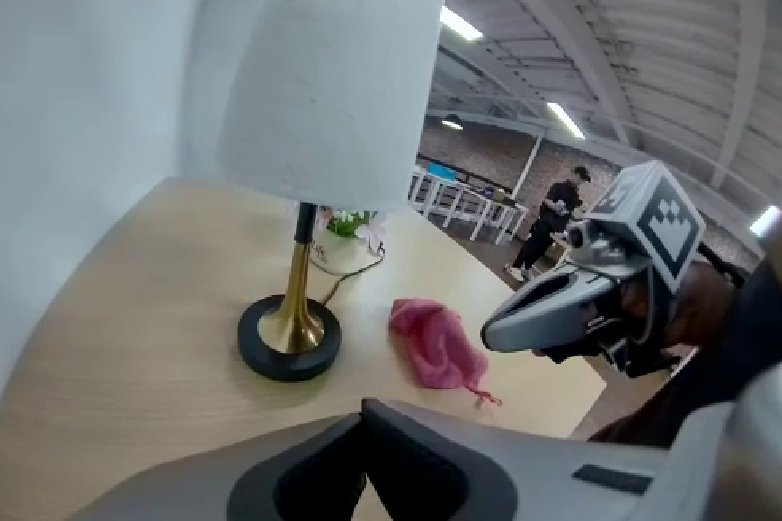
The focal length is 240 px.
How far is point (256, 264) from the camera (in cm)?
41.7
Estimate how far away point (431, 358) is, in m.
0.31
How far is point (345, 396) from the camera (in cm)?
25.7
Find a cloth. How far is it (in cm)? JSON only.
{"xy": [437, 343], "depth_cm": 30.8}
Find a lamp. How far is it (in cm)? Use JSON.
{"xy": [325, 72], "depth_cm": 9.9}
